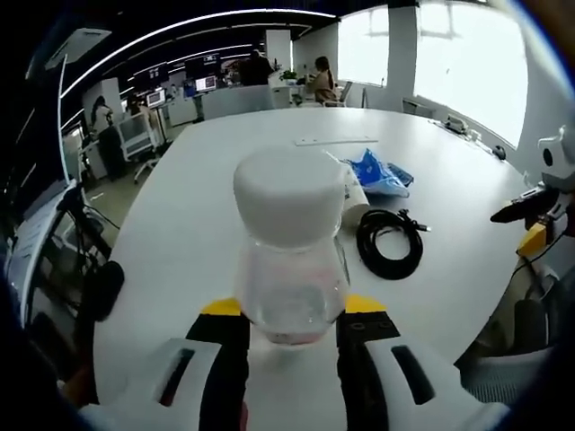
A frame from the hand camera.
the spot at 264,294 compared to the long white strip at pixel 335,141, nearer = The spot at 264,294.
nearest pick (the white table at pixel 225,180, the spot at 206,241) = The spot at 206,241.
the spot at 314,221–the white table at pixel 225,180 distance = 36.0 centimetres.
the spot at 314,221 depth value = 6.1 centimetres.
